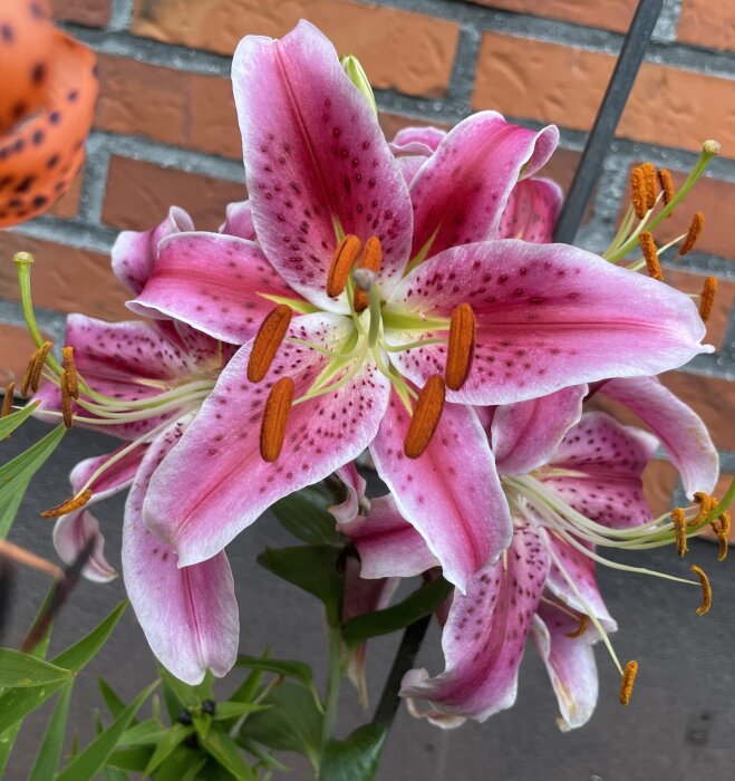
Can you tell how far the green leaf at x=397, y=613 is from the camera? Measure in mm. I'd estimate 463mm.
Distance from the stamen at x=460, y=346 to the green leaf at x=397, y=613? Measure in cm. Roughly 12.5cm.
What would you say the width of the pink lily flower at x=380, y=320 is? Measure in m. I'd put it at 0.172m.
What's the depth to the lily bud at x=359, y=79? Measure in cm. The depth is 42.1cm.
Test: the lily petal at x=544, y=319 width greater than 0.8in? yes
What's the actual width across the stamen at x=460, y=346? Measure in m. I'd put it at 0.007m.
